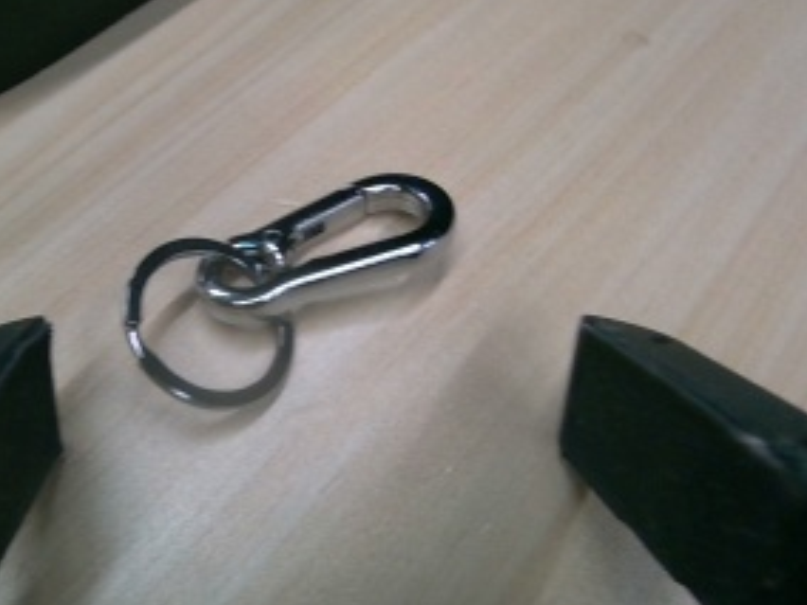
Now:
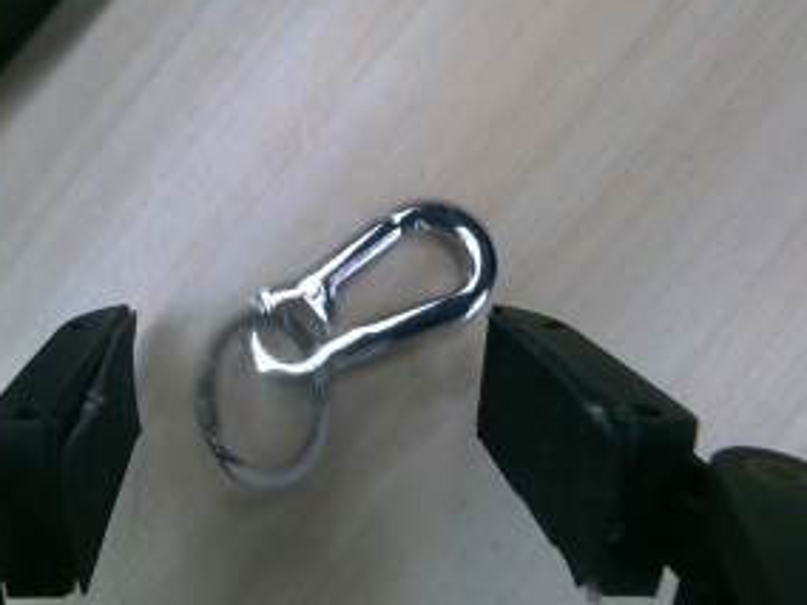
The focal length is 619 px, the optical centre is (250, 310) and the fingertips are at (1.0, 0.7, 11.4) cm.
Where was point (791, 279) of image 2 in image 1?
[758, 275]
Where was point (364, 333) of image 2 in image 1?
[319, 272]
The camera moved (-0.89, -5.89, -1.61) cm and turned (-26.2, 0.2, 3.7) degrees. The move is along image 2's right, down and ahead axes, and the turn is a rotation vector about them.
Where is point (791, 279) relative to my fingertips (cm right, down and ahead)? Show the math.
Same point in image 1: (758, 275)
Lens distortion: small
Without the rotation = (758, 275) rotated by (26.2, -0.2, -3.7) degrees = (822, -80)
Disparity in y = -80 - 279 = -359 px
Pixels from centre = -80 - 310 = -390 px
Depth = (focal length * move down - pixels from centre * move ahead) / disparity = (619 * (-5.89) - (-390) * (-1.61)) / (-359) = (-3645.91 - 627.9) / (-359) = -4273.81 / (-359) = 11.9 cm
Right of the camera = (x - centre x) * depth / focal length = (791 - 250) * 11.9 / 619 = 10.4 cm
Down from the camera = (y - centre y) * depth / focal length = (279 - 310) * 11.9 / 619 = -0.6 cm
From the fingertips = (right, down, depth) - fingertips = (10.4, -0.6, 11.9) - (1.0, 0.7, 11.4) = (9.4, -1.3, 0.5) cm
Between the fingers? no
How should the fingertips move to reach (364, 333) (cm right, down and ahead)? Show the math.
Same point in image 1: (319, 272)
Lens distortion: small
Without the rotation = (319, 272) rotated by (26.2, -0.2, -3.7) degrees = (314, -48)
Disparity in y = -48 - 333 = -381 px
Pixels from centre = -48 - 310 = -358 px
Depth = (focal length * move down - pixels from centre * move ahead) / disparity = (619 * (-5.89) - (-358) * (-1.61)) / (-381) = (-3645.91 - 576.38) / (-381) = -4222.29 / (-381) = 11.1 cm
Right of the camera = (x - centre x) * depth / focal length = (364 - 250) * 11.1 / 619 = 2.0 cm
Down from the camera = (y - centre y) * depth / focal length = (333 - 310) * 11.1 / 619 = 0.4 cm
From the fingertips = (right, down, depth) - fingertips = (2.0, 0.4, 11.1) - (1.0, 0.7, 11.4) = (1.0, -0.3, -0.3) cm
Between the fingers? yes
